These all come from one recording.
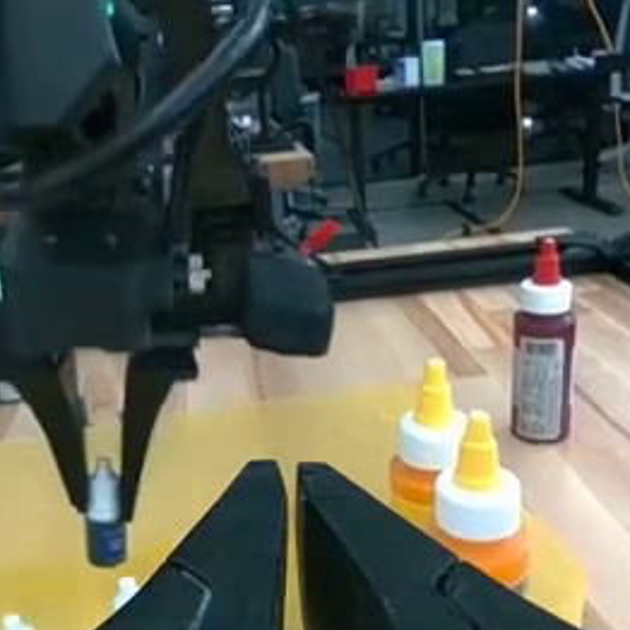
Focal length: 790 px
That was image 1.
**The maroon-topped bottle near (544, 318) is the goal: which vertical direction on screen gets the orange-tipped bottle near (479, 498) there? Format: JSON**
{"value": "up"}

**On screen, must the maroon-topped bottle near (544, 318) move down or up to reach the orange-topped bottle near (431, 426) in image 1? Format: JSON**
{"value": "down"}

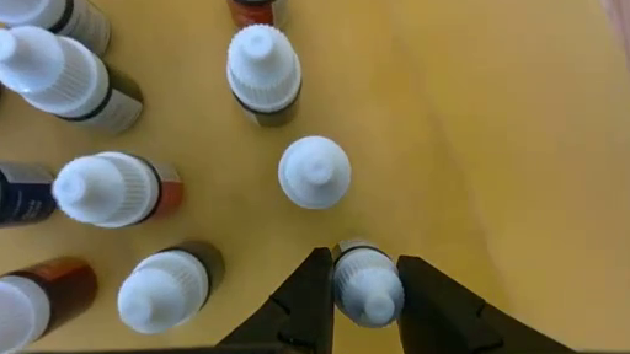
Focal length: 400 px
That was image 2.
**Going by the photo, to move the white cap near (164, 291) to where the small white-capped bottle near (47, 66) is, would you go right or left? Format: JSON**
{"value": "left"}

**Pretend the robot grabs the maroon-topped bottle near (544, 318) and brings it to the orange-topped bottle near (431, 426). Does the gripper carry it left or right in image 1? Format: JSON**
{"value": "left"}

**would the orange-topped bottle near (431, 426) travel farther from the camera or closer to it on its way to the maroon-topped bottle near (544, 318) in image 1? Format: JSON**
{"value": "farther"}

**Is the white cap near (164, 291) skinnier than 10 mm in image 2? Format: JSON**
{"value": false}

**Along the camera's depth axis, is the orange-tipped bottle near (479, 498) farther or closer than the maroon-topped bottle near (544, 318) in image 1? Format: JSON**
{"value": "closer"}

